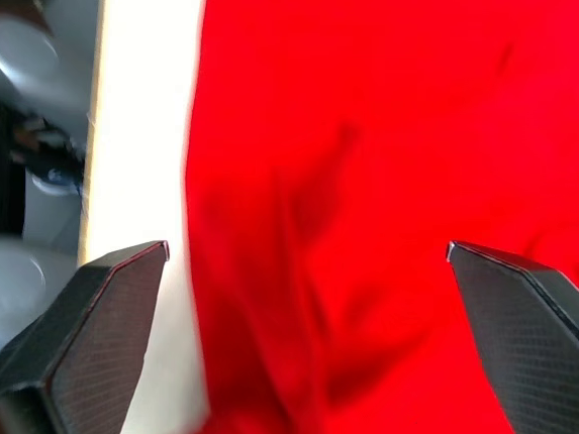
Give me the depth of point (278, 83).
8.2 inches
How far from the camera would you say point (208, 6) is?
8.9 inches
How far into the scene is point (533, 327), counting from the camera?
2.7 inches
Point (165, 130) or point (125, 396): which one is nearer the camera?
Point (125, 396)
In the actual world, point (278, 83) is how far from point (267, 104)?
0.6 inches
